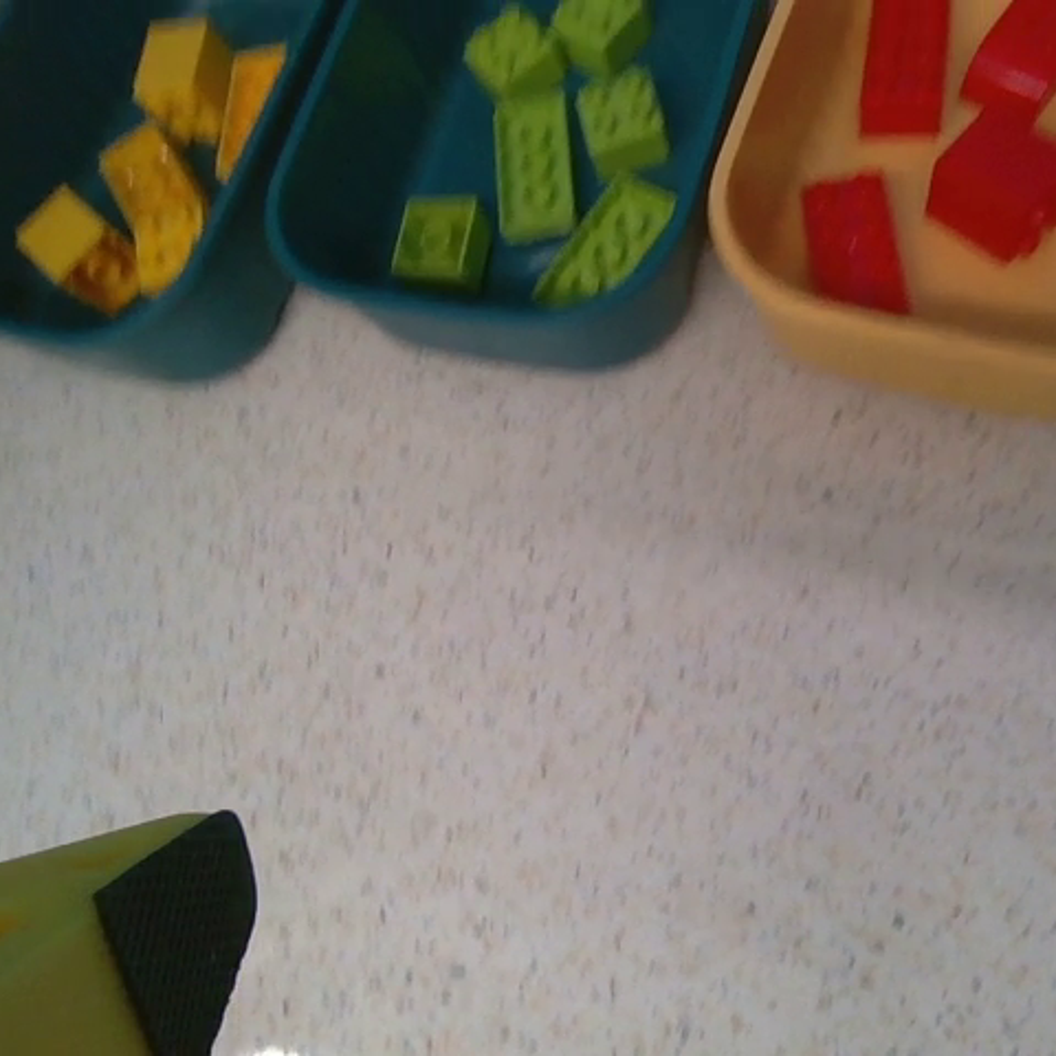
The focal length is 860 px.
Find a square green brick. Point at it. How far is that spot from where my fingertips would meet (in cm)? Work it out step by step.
Where the fingertips would meet: at (667, 856), depth ≈ 9.3 cm
Square green brick: at (619, 111), depth ≈ 35.5 cm
Forward = object depth − fingertip depth = 35.5 − 9.3 = 26.2 cm
Right of the fingertips ≈ -1.6 cm
Down from the fingertips ≈ -21.1 cm
Straight-line distance = √(forward² + right² + down²) = √(26.2² + (-1.6)² + (-21.1)²) = 33.7 cm
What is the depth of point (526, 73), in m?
0.376
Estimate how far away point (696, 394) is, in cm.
33.7
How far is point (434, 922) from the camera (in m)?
0.298
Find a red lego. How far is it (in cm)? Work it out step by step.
Pixel: (854, 258)
Opposite edges: (809, 258), (893, 241)
Apparent span = √((893 − 809)² + (258 − 241)²) = 86 px
True span ≈ 3.1 cm
Distance = focal length × true span ÷ apparent span = 860 × 3.1 ÷ 86 = 31.0 cm
